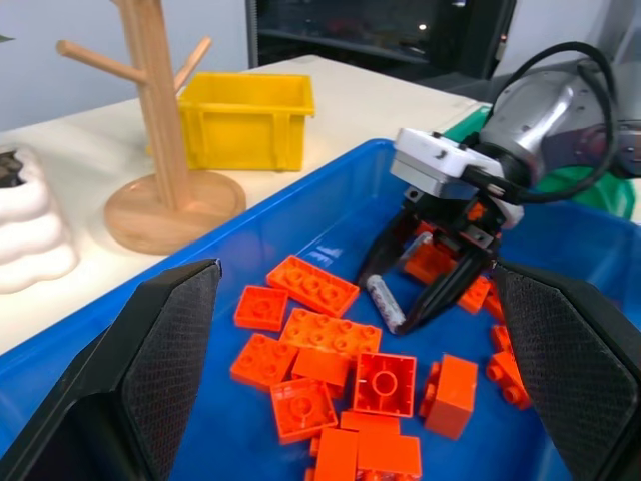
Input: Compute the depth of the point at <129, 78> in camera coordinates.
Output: Depth: 27.5 cm.
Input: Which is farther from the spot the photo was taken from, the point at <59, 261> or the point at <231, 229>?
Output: Looks like the point at <59, 261>.
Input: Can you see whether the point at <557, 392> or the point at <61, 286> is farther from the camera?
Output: Probably the point at <61, 286>.
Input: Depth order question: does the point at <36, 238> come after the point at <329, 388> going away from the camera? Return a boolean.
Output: true
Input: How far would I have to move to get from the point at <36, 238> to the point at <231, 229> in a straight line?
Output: About 14.6 cm.
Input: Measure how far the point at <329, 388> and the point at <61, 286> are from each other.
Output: 21.8 cm or so.
